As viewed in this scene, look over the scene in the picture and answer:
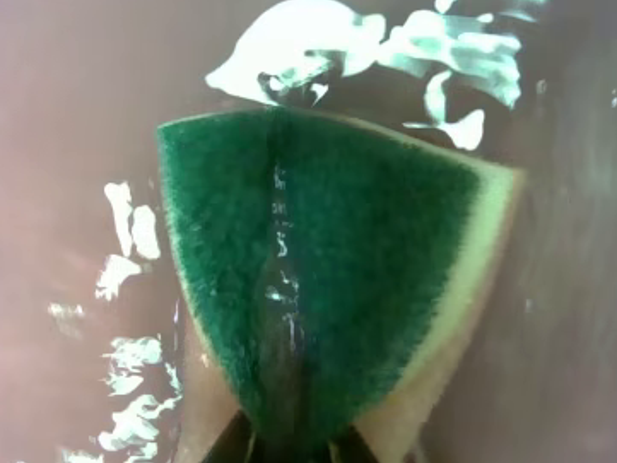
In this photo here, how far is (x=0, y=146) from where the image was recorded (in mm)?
108

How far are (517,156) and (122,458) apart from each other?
10.0 cm

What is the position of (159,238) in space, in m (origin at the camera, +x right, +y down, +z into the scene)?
(-0.029, 0.001, 0.109)

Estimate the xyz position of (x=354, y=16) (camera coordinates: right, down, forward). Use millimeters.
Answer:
(8, -39, 102)

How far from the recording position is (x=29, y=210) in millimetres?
110

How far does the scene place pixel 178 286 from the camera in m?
0.109

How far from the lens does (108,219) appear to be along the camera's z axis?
10.9 centimetres

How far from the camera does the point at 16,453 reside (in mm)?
117

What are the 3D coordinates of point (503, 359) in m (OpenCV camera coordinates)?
(0.037, 0.025, 0.107)

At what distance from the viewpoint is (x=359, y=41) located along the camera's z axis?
0.102 m

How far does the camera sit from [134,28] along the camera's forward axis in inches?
4.10

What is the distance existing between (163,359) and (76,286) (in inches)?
0.92

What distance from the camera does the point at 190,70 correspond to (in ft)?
0.343

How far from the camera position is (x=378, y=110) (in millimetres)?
103

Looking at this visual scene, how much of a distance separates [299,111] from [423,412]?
62 mm

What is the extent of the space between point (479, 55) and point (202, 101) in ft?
0.170

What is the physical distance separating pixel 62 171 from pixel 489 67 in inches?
3.30
